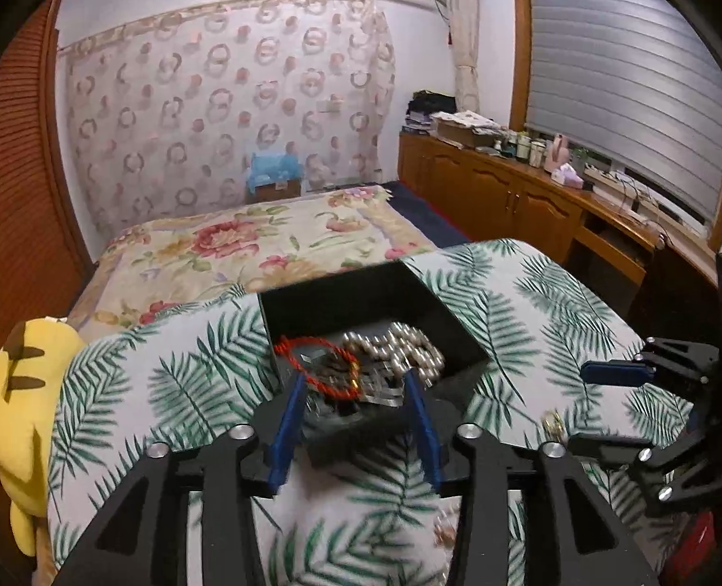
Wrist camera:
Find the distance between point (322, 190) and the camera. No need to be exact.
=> 204 cm
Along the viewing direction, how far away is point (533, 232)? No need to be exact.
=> 124 cm
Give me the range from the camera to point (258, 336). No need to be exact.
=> 25 cm
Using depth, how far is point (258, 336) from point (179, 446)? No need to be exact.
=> 12 cm
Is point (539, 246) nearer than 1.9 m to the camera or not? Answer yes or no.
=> yes
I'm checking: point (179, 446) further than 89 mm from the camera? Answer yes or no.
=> yes
